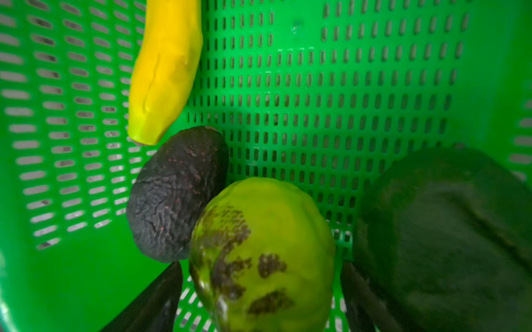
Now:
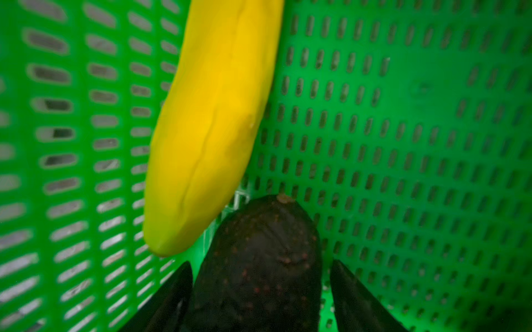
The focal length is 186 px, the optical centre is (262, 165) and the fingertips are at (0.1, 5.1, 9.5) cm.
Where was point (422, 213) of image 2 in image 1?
[315, 117]
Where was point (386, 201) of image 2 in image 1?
[291, 112]
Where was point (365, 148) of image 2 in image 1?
[269, 76]
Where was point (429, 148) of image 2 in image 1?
[308, 67]
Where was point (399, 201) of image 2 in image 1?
[298, 111]
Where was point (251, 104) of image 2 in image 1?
[182, 49]
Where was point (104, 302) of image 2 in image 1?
[112, 199]
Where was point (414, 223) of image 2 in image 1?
[310, 126]
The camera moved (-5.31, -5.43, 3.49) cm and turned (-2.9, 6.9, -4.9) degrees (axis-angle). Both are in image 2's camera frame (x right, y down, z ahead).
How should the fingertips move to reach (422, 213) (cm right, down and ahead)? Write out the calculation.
Same point in image 1: (315, 117)
Lens distortion: small
Without the rotation = (315, 117) rotated by (2.9, -6.9, 4.9) degrees = (296, 112)
Shift in x = 296 - 422 = -126 px
Pixels from centre = 296 - 262 = 34 px
Depth = (focal length * move right - pixels from centre * move ahead) / shift = (186 * (-5.31) - 34 * 3.49) / (-126) = (-987.66 - 118.66) / (-126) = -1106.32 / (-126) = 8.8 cm
Right of the camera ~ 7.6 cm
Down from the camera ~ 2.1 cm
Offset = (right, down, depth) - fingertips = (7.6, 2.1, 8.8) - (0.1, 5.1, 9.5) = (7.5, -3.0, -0.7) cm
Between the fingers? no
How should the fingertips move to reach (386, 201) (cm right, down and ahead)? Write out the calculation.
Same point in image 1: (291, 112)
Lens distortion: small
Without the rotation = (291, 112) rotated by (2.9, -6.9, 4.9) degrees = (273, 104)
Shift in x = 273 - 386 = -113 px
Pixels from centre = 273 - 262 = 11 px
Depth = (focal length * move right - pixels from centre * move ahead) / shift = (186 * (-5.31) - 11 * 3.49) / (-113) = (-987.66 - 38.39) / (-113) = -1026.05 / (-113) = 9.1 cm
Right of the camera = (x - centre x) * depth / focal length = (386 - 262) * 9.1 / 186 = 6.1 cm
Down from the camera = (y - centre y) * depth / focal length = (201 - 165) * 9.1 / 186 = 1.8 cm
Offset = (right, down, depth) - fingertips = (6.1, 1.8, 9.1) - (0.1, 5.1, 9.5) = (6.0, -3.3, -0.4) cm
Between the fingers? no
